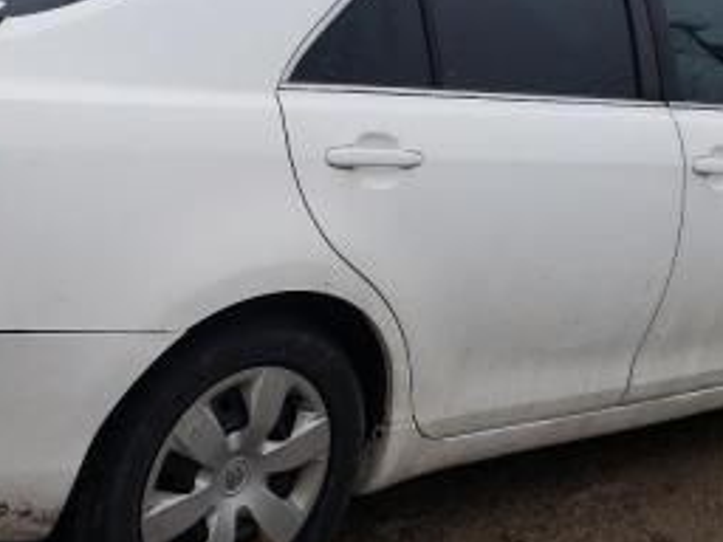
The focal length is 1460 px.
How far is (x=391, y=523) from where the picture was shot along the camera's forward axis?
3748mm

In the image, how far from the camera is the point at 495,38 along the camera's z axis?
3.32 metres

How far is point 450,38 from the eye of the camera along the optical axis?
10.5ft

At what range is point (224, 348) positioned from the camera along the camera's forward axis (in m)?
2.76

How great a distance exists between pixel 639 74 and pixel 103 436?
1.72m

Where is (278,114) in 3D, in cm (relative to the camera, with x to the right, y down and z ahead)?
(-16, -30, 282)

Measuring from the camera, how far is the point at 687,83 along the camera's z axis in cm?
380

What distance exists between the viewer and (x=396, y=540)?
12.0 feet

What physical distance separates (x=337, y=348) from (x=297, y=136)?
1.50ft

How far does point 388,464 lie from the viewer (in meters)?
3.26

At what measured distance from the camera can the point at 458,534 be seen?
374 centimetres

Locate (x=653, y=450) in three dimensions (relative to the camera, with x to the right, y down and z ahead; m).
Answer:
(0.89, 0.55, 4.51)

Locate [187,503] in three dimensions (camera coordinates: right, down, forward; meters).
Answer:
(-0.34, 0.46, 2.84)

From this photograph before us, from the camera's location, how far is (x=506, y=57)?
3.33m
